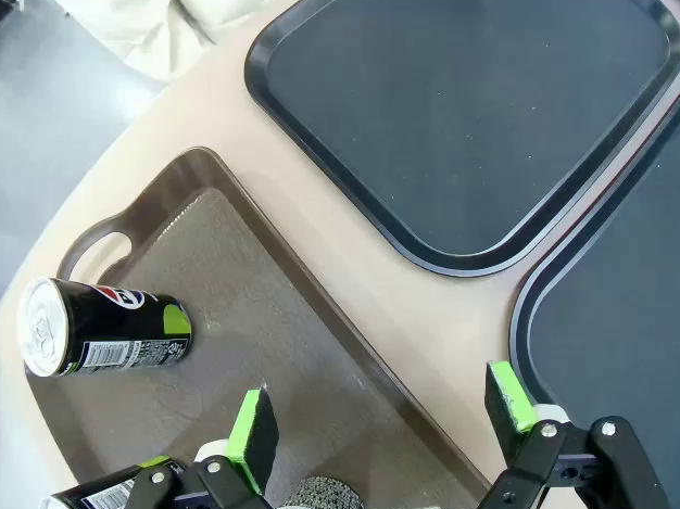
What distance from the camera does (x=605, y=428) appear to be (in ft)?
0.241

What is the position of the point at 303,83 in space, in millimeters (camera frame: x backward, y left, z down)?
(-274, 27, -128)

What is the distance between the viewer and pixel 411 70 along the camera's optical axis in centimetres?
25.9

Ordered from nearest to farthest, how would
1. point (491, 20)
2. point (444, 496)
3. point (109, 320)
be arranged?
point (109, 320) → point (444, 496) → point (491, 20)

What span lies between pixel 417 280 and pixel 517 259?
64mm

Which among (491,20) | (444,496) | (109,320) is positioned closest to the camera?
(109,320)

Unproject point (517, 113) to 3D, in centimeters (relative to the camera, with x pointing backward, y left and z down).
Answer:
(-23.9, -12.1, -9.7)

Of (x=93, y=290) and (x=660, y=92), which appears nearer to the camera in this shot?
(x=93, y=290)

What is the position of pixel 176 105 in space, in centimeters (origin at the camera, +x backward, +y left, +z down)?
(-30.3, 14.0, -12.8)

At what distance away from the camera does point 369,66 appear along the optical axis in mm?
265

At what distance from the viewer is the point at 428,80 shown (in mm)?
255

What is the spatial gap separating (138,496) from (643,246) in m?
0.293

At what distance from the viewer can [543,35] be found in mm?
241

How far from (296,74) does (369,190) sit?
0.111m

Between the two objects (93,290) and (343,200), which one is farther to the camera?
(343,200)

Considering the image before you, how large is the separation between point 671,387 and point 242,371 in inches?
11.86

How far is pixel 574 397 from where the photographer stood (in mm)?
206

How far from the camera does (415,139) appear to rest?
251 millimetres

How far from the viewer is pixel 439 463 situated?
0.216 m

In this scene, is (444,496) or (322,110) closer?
(444,496)

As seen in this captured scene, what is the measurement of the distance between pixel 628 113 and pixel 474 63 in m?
0.123

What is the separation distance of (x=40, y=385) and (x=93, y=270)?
13.1 cm

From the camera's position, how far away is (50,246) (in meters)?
0.317
